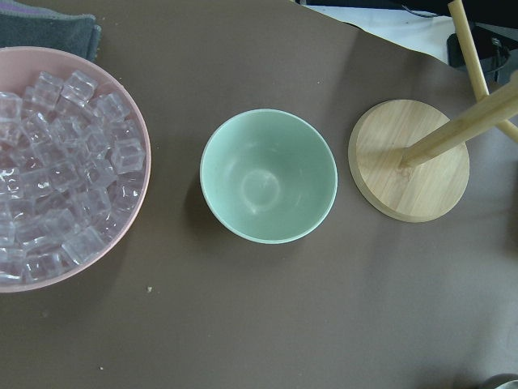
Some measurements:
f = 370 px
Which would be more likely to stick out past the edges of a small coaster if placed on it, the pale-green bowl located at (269,178) or the ice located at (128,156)?
the pale-green bowl

Which image direction, left or right, takes a centred tool away from the ice?
right

Pushing it away from the image centre, which direction does the ice go: left or right?
left

If a lid made to fit the pale-green bowl located at (269,178) were put over the ice, would it be too small?
no

